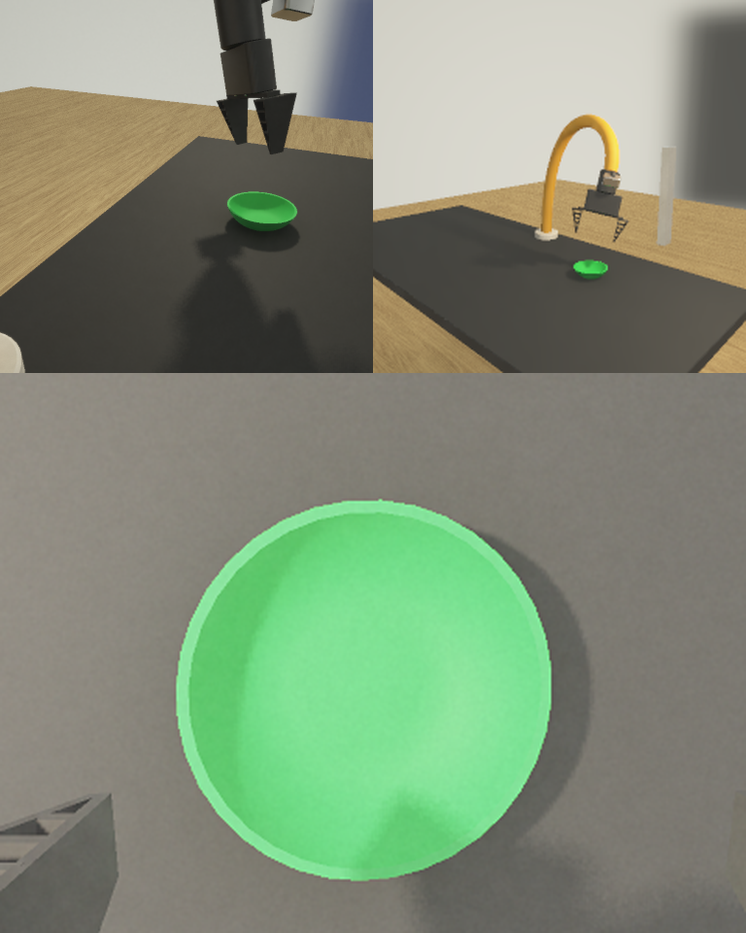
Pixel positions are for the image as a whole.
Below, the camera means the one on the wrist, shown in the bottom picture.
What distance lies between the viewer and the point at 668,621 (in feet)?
0.989

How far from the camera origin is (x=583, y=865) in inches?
11.91

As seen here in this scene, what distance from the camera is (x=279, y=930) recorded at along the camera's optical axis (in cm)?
28.4

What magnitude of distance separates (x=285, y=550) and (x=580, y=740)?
0.358 feet

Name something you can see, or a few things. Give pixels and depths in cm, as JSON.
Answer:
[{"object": "bowl", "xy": [364, 690], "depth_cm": 27.9}]

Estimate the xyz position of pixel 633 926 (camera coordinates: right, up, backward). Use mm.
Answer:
(82, -86, -308)

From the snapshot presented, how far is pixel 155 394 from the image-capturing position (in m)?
0.265

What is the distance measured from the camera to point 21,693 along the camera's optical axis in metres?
0.264

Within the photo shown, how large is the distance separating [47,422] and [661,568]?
180 mm

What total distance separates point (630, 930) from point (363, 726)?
110 mm

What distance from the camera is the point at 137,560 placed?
0.268m

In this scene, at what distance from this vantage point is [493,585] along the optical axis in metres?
0.266

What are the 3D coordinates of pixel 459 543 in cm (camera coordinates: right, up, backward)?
(2.2, 2.9, -25.9)

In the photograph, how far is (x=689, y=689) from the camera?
1.000 feet
